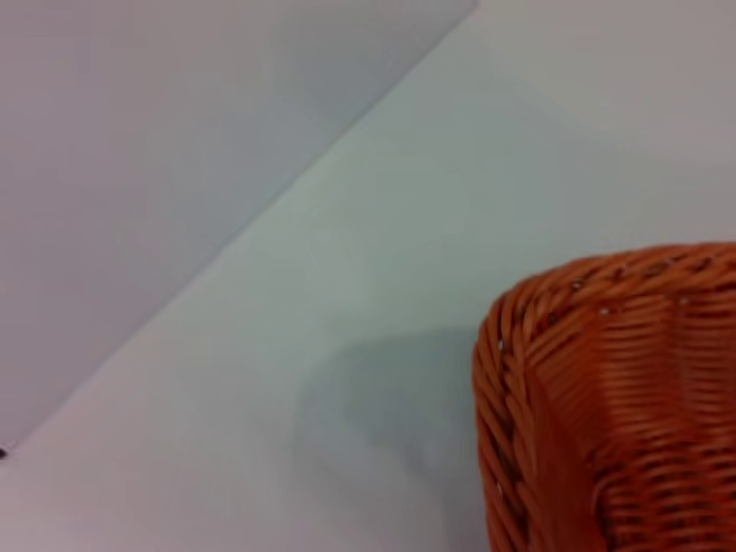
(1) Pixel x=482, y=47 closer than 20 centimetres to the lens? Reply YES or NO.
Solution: NO
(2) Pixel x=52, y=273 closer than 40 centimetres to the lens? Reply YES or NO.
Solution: YES
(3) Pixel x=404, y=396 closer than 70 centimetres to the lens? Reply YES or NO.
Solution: YES
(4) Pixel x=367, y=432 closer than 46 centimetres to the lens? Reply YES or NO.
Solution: YES
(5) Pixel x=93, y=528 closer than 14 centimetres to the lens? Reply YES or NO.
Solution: NO
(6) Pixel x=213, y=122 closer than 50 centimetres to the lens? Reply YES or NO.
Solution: YES
